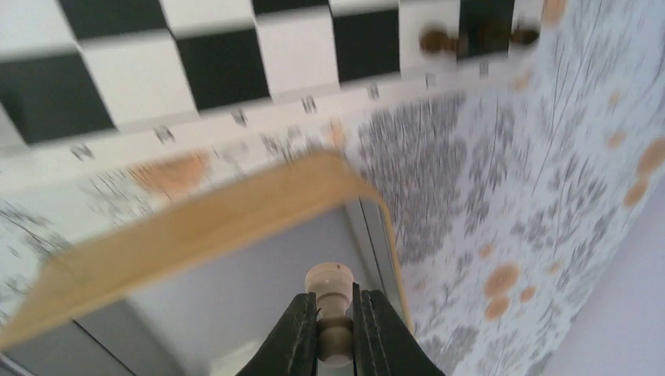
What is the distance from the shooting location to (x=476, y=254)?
28.9cm

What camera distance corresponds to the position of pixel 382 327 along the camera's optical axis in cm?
6.9

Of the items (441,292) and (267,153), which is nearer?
(267,153)

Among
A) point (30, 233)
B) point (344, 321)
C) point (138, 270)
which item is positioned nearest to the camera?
point (344, 321)

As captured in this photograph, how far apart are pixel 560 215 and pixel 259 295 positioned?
10.67 inches

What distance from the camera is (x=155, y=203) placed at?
0.180 m

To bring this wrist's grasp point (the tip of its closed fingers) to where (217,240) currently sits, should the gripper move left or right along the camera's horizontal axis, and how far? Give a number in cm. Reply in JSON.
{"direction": "left", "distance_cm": 5.3}

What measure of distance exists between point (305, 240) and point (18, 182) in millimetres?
149

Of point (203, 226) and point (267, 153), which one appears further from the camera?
point (267, 153)

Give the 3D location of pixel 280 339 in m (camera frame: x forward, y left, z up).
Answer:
(0.065, 0.010, -0.029)

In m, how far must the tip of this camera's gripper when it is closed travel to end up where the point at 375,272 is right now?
0.170

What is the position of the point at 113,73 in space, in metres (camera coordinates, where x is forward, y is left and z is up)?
(0.147, 0.097, 0.052)

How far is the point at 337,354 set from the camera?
0.279ft

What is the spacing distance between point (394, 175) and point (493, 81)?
8.7cm

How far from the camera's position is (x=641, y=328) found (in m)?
0.351

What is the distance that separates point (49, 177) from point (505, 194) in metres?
0.292

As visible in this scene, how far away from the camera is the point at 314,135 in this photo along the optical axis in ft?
0.629

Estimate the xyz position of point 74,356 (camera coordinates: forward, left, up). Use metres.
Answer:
(0.202, 0.157, -0.100)

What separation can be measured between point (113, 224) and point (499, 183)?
0.851 ft

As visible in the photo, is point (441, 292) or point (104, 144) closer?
point (104, 144)

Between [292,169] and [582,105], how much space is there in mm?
222

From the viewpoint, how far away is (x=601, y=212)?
32.2 cm

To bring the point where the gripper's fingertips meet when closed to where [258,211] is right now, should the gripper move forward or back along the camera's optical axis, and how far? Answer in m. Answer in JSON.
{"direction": "forward", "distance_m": 0.063}

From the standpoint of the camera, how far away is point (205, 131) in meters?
0.171

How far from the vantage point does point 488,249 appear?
29.2 cm

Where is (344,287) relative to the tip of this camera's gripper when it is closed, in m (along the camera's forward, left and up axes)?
(0.008, -0.001, 0.004)

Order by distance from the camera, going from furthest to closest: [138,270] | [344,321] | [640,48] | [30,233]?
[640,48] → [30,233] → [138,270] → [344,321]
